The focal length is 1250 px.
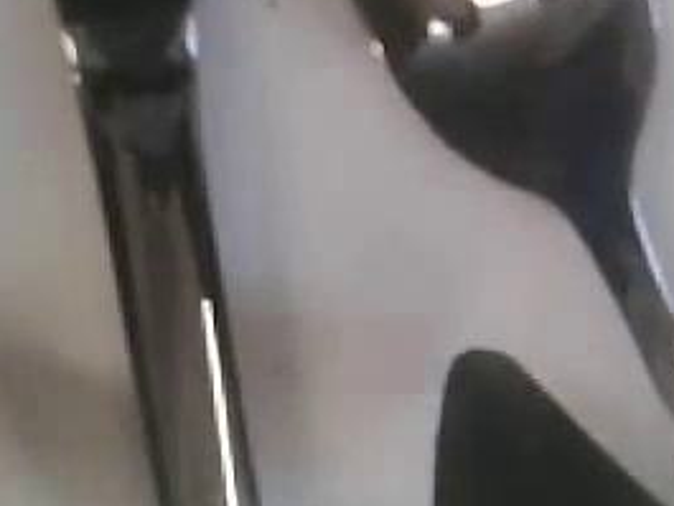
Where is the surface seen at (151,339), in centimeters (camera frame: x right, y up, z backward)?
(-1.8, -0.8, -12.2)

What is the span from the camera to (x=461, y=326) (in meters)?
0.13

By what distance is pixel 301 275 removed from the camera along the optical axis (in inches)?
4.92

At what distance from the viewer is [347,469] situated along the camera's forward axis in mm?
137

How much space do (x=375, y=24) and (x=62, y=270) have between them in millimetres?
38

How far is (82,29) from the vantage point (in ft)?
0.35

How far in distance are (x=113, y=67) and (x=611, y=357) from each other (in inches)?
2.37

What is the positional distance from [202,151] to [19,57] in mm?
19

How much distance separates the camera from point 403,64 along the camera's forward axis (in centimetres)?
11.5

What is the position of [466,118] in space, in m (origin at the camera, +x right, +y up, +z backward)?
(0.012, 0.013, -0.117)

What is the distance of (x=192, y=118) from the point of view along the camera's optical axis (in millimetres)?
114

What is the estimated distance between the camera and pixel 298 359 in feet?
0.42

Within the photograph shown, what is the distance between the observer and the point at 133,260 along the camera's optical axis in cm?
11.8

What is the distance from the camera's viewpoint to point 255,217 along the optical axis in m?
0.12

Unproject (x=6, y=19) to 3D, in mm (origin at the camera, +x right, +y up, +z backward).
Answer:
(-29, 21, -108)

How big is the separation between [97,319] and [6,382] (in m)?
0.01

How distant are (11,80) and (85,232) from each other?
17 millimetres
